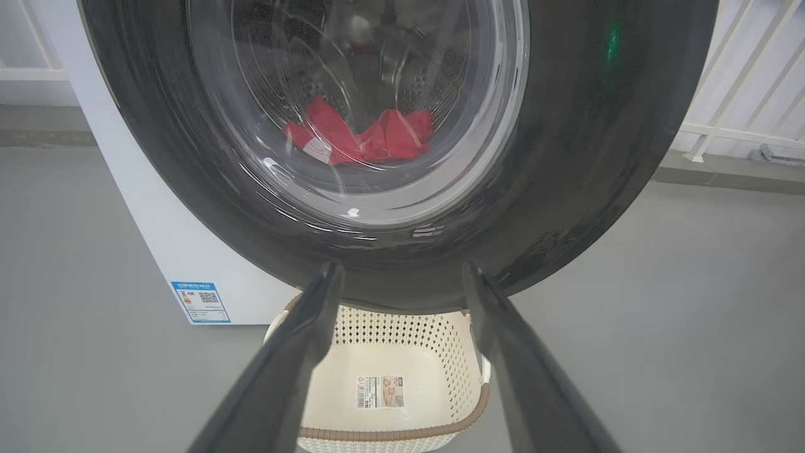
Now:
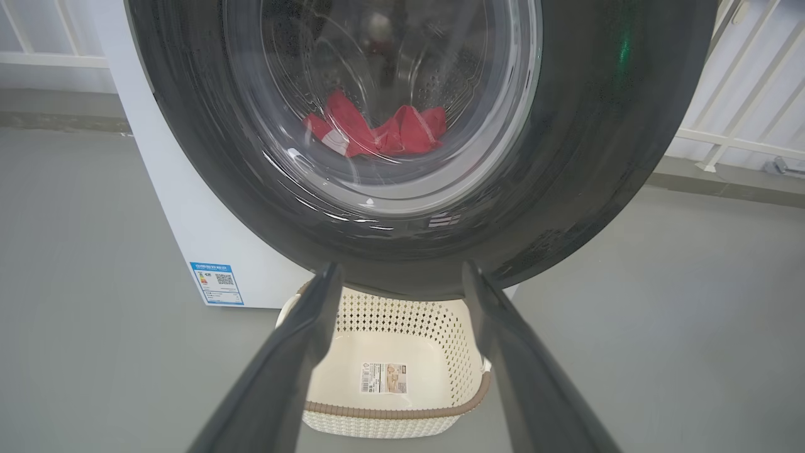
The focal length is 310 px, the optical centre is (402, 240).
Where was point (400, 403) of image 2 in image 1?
[398, 417]
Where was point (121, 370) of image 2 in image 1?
[103, 399]
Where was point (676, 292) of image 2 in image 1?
[671, 285]
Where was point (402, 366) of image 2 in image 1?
[399, 378]
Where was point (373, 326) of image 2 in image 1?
[367, 337]
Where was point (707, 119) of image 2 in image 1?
[693, 110]
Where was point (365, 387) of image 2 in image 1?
[360, 403]
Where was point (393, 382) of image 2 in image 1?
[390, 396]
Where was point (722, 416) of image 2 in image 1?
[724, 409]
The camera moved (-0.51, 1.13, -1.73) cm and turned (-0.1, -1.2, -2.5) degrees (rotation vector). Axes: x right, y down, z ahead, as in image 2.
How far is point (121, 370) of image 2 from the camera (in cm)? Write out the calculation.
Same point in image 1: (103, 399)
Lens distortion: too large to triangulate
Depth: about 42.8 cm
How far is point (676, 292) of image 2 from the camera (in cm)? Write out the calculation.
Same point in image 1: (671, 285)
Lens distortion: too large to triangulate
Depth: about 84.9 cm
